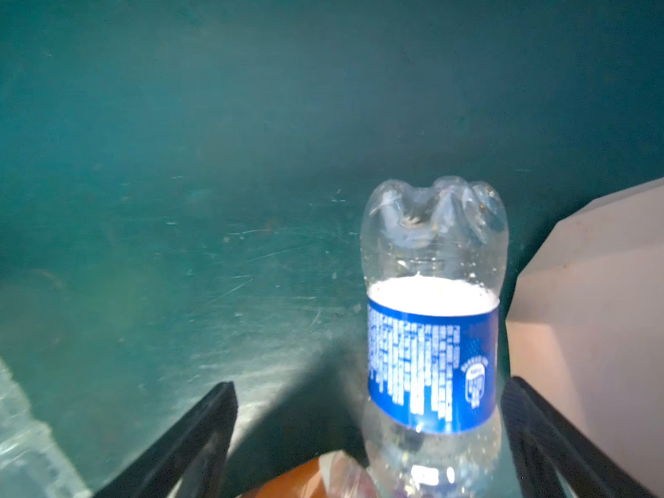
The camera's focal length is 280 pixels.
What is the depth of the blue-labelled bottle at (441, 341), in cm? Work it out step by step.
Physical size ≈ 5.0 cm
Opposite edges: (368, 341), (496, 341)
Size in pixels = 496 - 368 = 128 px
Distance = focal length × physical size / size in pixels = 280 × 5.0 / 128 = 10.9 cm
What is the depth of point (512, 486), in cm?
17.0
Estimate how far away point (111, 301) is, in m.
0.152
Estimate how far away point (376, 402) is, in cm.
11.7
